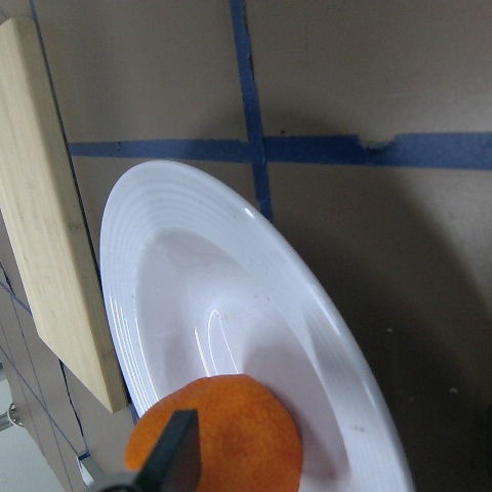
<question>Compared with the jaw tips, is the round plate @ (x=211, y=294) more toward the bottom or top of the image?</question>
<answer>top</answer>
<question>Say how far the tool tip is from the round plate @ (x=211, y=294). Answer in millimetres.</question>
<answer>99</answer>
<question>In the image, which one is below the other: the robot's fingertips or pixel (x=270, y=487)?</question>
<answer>pixel (x=270, y=487)</answer>
